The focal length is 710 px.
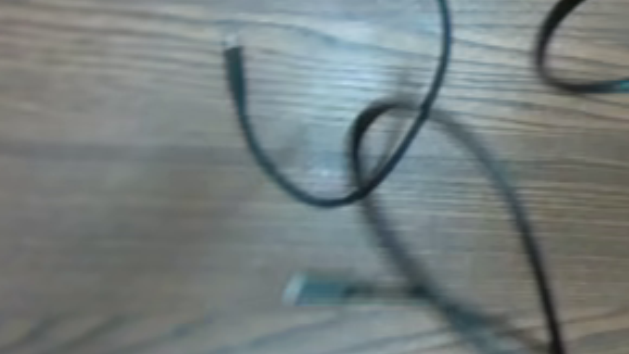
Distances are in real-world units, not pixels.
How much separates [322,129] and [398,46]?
0.207 feet

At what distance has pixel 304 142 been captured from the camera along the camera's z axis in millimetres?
401

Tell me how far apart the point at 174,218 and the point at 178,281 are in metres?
0.034

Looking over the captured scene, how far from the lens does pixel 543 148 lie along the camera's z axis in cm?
41.0

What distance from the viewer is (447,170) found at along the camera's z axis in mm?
406

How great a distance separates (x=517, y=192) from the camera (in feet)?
1.343

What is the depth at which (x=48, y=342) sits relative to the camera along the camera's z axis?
39.7 cm

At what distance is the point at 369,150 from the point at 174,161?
10.5 centimetres

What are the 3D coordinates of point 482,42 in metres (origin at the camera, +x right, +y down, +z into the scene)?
(0.098, -0.078, 0.405)

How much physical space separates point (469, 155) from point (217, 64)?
0.148 meters

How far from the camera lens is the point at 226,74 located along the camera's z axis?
1.301 ft

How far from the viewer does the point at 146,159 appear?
0.396 m

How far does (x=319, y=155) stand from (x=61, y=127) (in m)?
0.131

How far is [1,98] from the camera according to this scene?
39.0cm

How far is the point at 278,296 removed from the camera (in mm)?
403

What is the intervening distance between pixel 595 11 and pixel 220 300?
276mm

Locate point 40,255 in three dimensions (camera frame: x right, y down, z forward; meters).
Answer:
(-0.139, 0.041, 0.395)

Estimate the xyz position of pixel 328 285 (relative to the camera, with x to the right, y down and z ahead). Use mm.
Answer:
(9, 62, 405)
